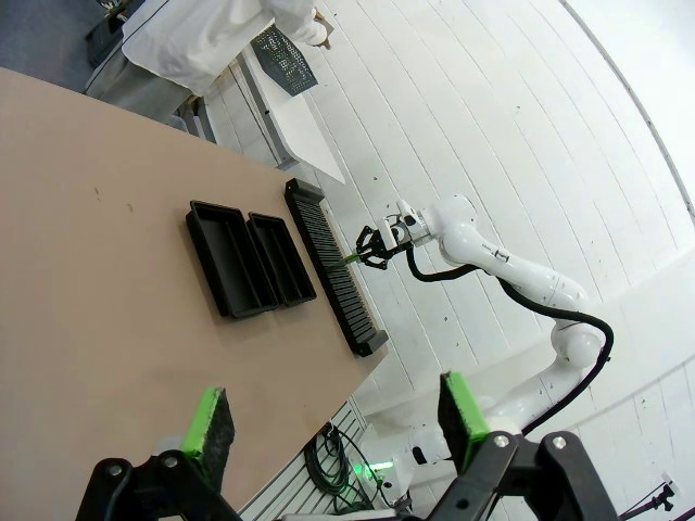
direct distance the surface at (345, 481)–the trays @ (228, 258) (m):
0.6
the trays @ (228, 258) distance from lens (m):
0.6
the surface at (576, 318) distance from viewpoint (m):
0.8
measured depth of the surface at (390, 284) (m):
2.1
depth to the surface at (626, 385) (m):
1.6
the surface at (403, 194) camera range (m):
2.1
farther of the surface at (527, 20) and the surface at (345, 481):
surface at (527, 20)
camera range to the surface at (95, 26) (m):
1.8
